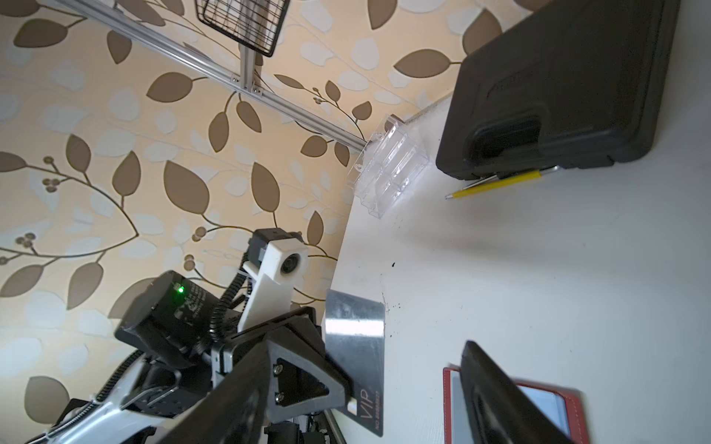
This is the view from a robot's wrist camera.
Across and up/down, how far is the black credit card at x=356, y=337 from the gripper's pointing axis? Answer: Left by 0.2 inches, down by 2.9 inches.
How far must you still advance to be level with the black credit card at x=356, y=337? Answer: Approx. 2.7 inches.
